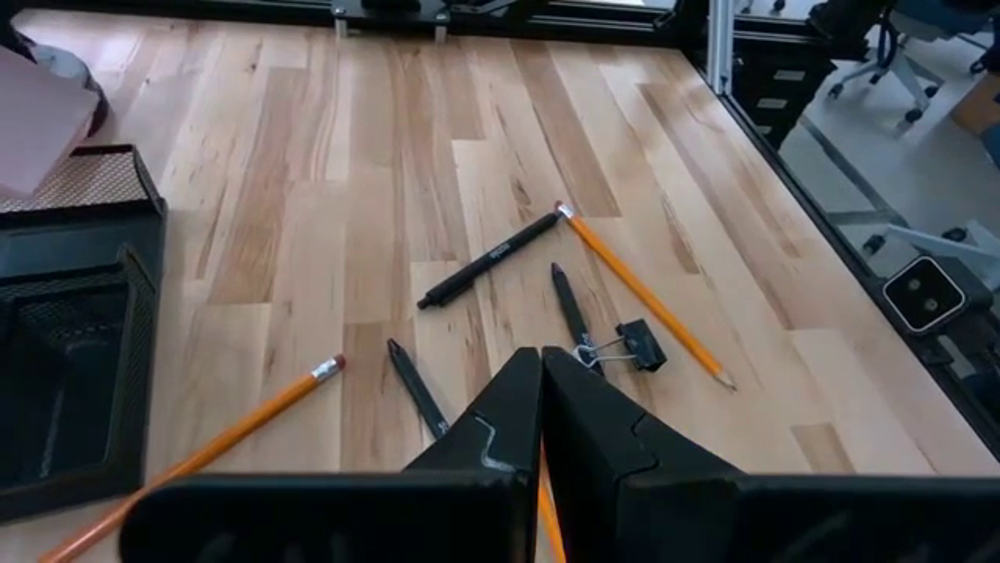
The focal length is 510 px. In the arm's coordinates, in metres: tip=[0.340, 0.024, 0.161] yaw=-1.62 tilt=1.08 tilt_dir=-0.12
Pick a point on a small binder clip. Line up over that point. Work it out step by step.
Small binder clip: pixel (635, 347)
Going straight down, the gripper lands: below the picture
Offset right in the picture ≈ 0.094 m
Offset up in the picture ≈ 0.126 m
Picture right, in the arm's axes = (cos(yaw), sin(yaw)) = (cos(-1.62), sin(-1.62)) = (-0.049, -0.999)
Picture up, in the arm's axes = (-sin(yaw), cos(yaw)) = (0.999, -0.049)
Move = offset right × picture right + offset up × picture up = 0.094 × (-0.049, -0.999) + 0.126 × (0.999, -0.049) = (0.121, -0.100) m
Target = tip + move = (0.340, 0.024) + (0.121, -0.100) = (0.461, -0.076) m
Distance to move = √(0.121² + (-0.100)²) = 0.157 m
Lined up before moving (within 0.02 m)? 0.157 ≥ 0.02, so no
